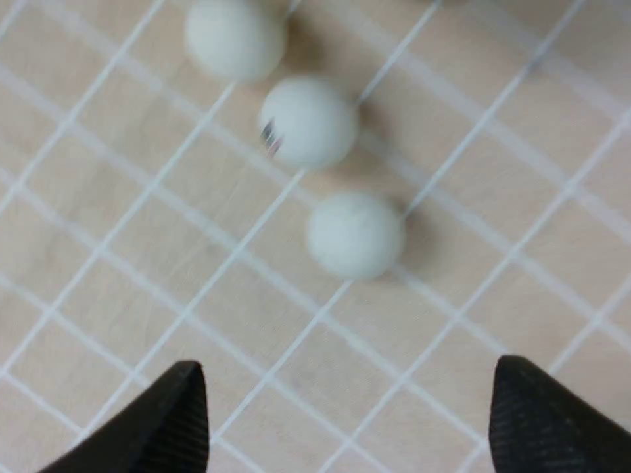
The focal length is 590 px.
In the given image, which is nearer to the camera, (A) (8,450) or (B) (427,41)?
(B) (427,41)

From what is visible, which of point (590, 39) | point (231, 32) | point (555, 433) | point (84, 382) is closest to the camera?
point (555, 433)

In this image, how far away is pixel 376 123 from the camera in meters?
0.262

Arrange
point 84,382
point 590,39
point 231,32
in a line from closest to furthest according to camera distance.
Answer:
point 231,32
point 590,39
point 84,382

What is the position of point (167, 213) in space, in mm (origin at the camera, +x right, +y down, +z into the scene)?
(-67, -10, 270)

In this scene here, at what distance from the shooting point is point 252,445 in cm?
27.8

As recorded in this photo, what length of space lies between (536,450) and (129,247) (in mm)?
216

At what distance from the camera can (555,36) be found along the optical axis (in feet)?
0.836

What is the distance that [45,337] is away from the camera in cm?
28.0

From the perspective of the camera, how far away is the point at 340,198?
24.4 centimetres

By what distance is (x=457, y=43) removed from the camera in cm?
25.7

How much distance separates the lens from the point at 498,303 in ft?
0.867

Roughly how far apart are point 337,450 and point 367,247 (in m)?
0.103

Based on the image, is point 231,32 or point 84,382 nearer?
point 231,32

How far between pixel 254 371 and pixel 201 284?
0.047 meters

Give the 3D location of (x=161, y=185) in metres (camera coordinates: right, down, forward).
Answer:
(-0.069, -0.023, 0.269)

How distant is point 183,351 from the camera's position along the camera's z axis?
27.6 centimetres

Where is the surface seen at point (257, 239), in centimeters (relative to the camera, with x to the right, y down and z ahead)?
(-2.6, 0.1, 26.9)

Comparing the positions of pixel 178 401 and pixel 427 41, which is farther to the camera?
pixel 427 41

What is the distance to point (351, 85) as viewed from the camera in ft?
0.857

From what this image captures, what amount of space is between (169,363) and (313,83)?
143mm

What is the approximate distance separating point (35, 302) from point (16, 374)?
0.036m

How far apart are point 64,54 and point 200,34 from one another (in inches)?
2.87
